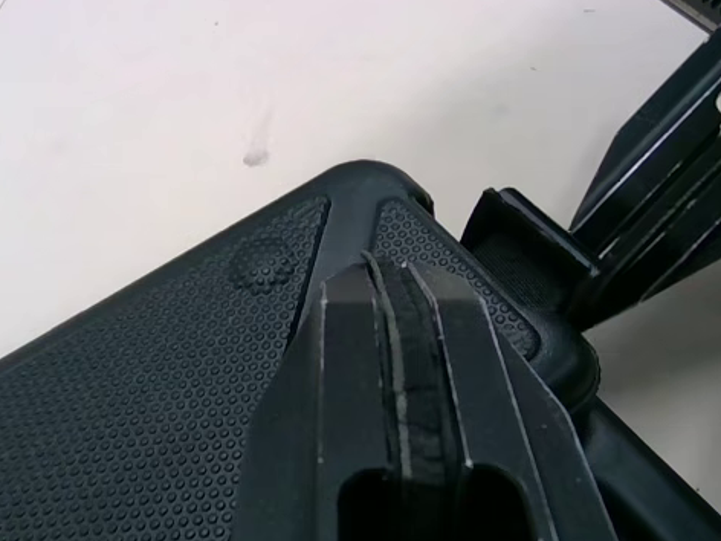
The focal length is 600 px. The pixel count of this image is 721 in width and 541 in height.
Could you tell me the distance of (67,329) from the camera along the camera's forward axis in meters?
0.108

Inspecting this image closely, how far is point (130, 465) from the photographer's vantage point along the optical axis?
90 millimetres

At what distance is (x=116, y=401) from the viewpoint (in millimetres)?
97

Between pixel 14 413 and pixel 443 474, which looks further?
pixel 14 413

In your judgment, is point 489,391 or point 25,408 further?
point 25,408

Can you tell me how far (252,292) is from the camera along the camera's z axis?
10.4cm

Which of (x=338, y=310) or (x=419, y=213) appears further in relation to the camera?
(x=419, y=213)

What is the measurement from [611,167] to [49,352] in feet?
0.378

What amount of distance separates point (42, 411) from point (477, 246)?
3.44 inches

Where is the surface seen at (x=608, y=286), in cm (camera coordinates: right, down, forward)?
(5.0, 0.3, 11.9)

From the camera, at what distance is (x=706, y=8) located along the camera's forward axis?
0.458 ft

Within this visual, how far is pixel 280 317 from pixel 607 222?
7.0 cm

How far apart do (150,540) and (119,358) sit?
3.2 cm

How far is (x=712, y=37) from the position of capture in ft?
0.425

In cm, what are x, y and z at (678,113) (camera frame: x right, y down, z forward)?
(6.6, -3.3, 12.4)

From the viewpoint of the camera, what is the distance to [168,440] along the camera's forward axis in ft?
0.299

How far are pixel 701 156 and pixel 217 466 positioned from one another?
11.1cm

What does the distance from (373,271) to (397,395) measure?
0.077ft

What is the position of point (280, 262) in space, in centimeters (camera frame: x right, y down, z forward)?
(-1.4, -0.1, 10.8)

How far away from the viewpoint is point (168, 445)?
0.090 metres

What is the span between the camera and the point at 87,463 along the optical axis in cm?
9.2
